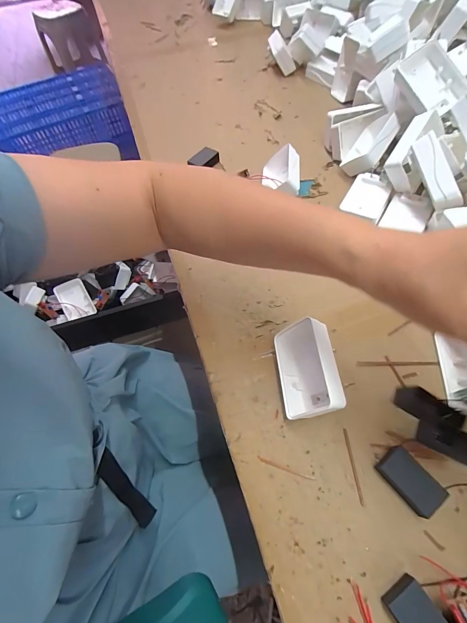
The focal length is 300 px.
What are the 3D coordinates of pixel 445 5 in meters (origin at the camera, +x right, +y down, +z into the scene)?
(0.325, -0.469, 0.463)

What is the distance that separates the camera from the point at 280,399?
1.010 feet

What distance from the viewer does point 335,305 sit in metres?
0.356

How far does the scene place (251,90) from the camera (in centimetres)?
63.3

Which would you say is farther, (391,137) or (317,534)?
(391,137)

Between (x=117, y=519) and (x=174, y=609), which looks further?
(x=117, y=519)

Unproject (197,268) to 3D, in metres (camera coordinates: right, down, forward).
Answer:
(-0.048, -0.058, 0.399)

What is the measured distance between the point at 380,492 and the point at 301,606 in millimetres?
108

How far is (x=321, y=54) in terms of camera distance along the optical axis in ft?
2.073

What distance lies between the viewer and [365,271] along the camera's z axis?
18.1 centimetres

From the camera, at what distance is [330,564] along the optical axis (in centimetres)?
24.3

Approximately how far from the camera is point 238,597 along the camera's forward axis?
0.828 meters

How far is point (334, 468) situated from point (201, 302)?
0.740 feet

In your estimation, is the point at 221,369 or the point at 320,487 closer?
the point at 320,487

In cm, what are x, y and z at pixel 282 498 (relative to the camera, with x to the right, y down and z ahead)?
(4.3, 16.6, 26.7)

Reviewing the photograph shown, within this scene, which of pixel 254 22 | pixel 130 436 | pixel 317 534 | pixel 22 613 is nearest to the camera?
pixel 22 613

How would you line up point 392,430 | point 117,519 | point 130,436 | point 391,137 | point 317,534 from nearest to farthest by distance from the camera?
point 317,534
point 392,430
point 117,519
point 130,436
point 391,137

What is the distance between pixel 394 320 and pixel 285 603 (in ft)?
0.924

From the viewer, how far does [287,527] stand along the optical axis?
0.257 m

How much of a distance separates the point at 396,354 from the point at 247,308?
17.2cm

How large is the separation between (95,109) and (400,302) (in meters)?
1.825

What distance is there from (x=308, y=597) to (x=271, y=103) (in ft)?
2.419

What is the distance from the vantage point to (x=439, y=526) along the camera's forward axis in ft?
0.828
